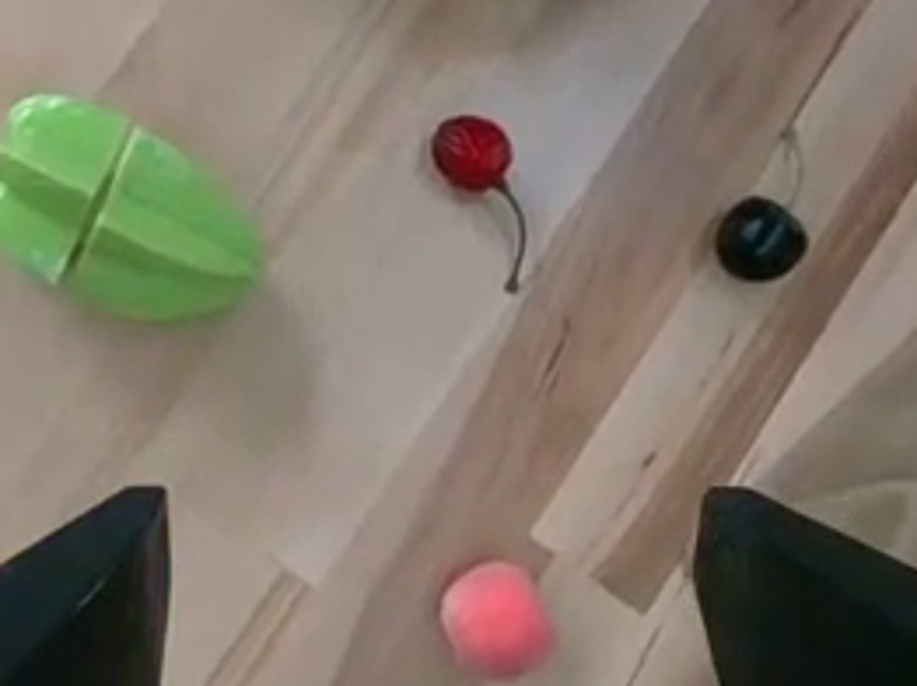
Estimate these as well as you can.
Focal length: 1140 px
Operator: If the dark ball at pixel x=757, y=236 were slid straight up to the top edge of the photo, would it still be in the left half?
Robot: no
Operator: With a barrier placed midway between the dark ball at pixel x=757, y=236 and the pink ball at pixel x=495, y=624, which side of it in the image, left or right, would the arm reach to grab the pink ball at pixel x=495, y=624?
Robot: left
